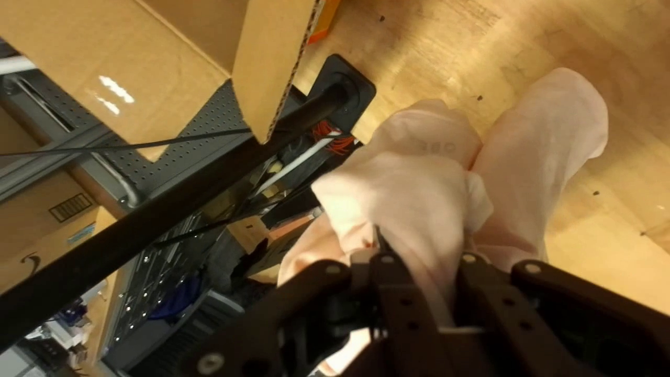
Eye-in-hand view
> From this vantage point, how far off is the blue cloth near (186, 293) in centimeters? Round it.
about 267 cm
